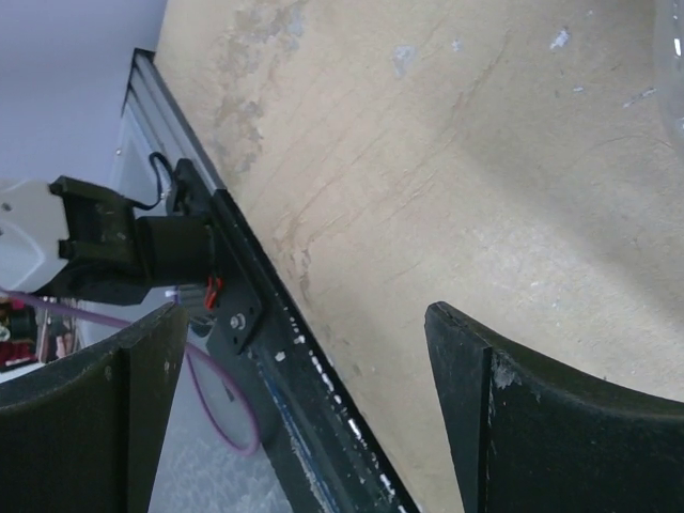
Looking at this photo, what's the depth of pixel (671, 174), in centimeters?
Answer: 17.1 centimeters.
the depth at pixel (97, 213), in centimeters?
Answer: 32.7 centimeters.
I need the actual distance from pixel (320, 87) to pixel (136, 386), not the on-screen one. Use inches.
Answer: 10.0 inches.
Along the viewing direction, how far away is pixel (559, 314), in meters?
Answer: 0.203 meters.
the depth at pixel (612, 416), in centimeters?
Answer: 6.3 centimeters.
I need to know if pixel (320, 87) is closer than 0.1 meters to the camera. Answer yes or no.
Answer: No.
